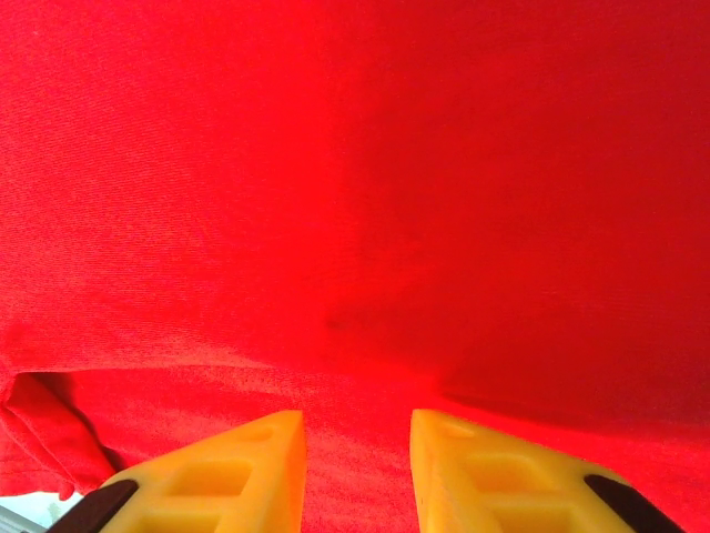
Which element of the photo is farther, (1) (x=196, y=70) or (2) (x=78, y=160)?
(2) (x=78, y=160)

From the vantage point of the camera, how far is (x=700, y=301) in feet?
0.230

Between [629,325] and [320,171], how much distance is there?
0.063 meters

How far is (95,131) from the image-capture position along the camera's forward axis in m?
0.105

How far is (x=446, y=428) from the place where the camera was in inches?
3.13

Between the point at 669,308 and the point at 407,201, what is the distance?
4.8 cm

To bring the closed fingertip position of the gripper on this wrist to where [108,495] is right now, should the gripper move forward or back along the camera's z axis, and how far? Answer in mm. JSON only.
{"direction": "back", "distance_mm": 33}

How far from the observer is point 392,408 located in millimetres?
113

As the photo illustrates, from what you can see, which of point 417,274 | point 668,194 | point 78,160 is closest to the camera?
point 668,194

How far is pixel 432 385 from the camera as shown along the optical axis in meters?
0.102

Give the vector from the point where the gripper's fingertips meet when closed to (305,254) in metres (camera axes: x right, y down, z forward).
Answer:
(-0.011, -0.038, 0.004)

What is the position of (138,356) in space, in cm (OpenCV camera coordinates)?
(-6.7, 2.8, 13.7)

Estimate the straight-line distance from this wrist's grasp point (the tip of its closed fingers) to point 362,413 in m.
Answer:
0.028

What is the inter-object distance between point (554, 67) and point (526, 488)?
6.4 centimetres

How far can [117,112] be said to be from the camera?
100 millimetres

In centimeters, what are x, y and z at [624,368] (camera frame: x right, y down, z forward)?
(5.2, 1.9, 8.1)

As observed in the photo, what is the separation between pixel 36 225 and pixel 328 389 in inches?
4.00

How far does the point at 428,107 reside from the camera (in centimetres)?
7.0

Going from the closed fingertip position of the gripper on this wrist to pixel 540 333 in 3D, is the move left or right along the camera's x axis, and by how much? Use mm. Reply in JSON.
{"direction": "right", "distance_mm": 35}

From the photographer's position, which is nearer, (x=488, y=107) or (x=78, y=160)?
(x=488, y=107)

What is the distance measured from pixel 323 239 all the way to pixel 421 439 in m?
0.044

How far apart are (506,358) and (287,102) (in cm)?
6.5

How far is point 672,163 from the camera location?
0.063m

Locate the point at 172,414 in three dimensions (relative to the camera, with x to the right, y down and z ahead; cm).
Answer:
(-6.5, 5.3, 15.8)

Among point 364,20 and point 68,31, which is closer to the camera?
point 364,20

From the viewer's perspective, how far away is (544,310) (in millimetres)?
80

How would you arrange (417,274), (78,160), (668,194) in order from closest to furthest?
1. (668,194)
2. (417,274)
3. (78,160)
